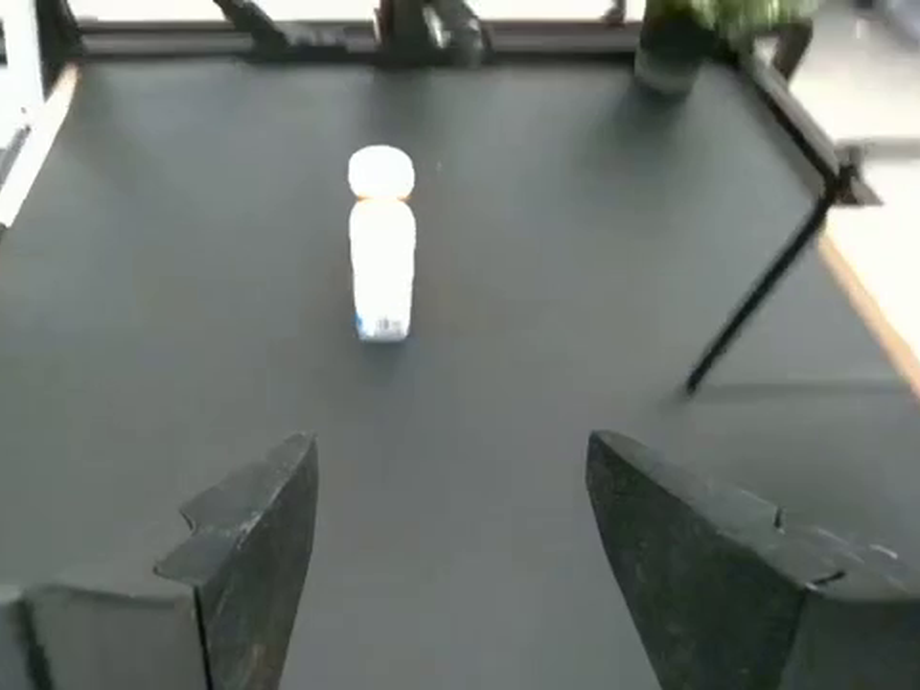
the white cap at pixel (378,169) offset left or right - Left: 21 mm.
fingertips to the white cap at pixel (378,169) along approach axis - 366 mm.
